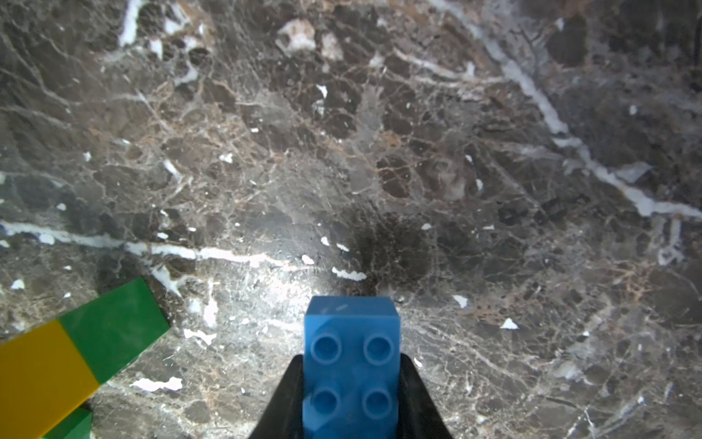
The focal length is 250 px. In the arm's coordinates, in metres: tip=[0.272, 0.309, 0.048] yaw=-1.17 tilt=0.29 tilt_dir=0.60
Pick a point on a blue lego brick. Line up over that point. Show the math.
Blue lego brick: pixel (351, 365)
Where the gripper would land: (349, 366)
Error right in the image: about 0.002 m
Error up in the image: about 0.010 m
Image right, in the arm's axes = (cos(yaw), sin(yaw)) = (cos(-1.17), sin(-1.17)) = (0.390, -0.921)
Image up, in the arm's axes = (-sin(yaw), cos(yaw)) = (0.921, 0.390)
Move = error right * image right + error up * image up = 0.002 * (0.390, -0.921) + 0.010 * (0.921, 0.390) = (0.010, 0.002) m
Target = tip + move = (0.272, 0.309) + (0.010, 0.002) = (0.282, 0.311) m
Distance to move = sqrt(0.010^2 + 0.002^2) = 0.010 m
Lined up before moving (within 0.02 m)? 0.010 < 0.02, so yes
